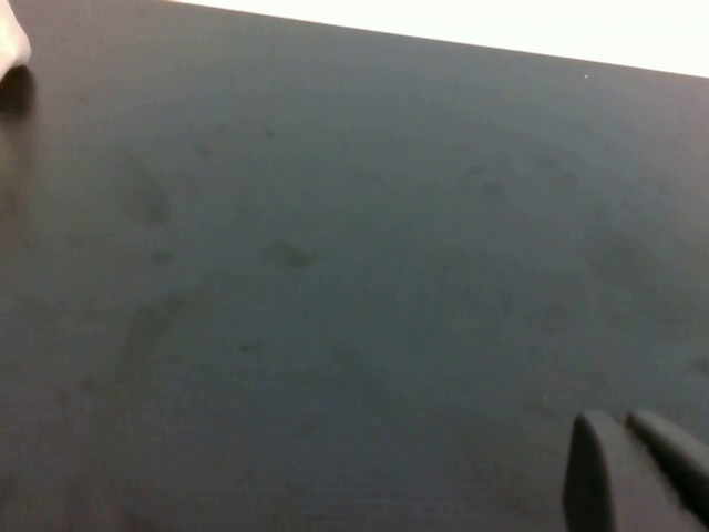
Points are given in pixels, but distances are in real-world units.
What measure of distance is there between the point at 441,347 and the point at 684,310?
0.484ft

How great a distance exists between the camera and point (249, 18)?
52.5 cm

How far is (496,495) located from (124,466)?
14.4 cm

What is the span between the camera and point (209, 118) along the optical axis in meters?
0.420

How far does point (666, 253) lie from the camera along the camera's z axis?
1.320ft

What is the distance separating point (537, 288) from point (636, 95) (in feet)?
0.901

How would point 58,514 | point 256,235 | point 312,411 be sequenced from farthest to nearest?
point 256,235 > point 312,411 > point 58,514

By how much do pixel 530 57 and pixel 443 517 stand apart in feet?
1.407

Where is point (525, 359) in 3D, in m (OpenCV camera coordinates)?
(0.083, 0.038, 0.323)

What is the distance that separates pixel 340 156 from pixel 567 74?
9.74 inches

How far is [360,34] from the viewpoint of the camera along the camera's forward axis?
1.770 ft

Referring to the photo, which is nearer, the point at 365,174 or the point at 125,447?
the point at 125,447

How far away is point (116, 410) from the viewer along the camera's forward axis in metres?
0.266

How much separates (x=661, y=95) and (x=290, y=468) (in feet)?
1.517

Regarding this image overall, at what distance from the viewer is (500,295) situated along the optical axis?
13.85 inches

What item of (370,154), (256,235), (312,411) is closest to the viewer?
(312,411)

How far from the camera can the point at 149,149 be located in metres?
0.387

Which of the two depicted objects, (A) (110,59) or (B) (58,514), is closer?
(B) (58,514)

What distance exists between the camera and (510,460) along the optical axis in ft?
0.925

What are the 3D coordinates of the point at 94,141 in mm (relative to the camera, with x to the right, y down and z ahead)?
(-146, -79, 383)

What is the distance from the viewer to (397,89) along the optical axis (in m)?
0.488

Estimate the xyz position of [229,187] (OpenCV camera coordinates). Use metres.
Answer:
(-0.068, -0.052, 0.375)

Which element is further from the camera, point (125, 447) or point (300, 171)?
point (300, 171)
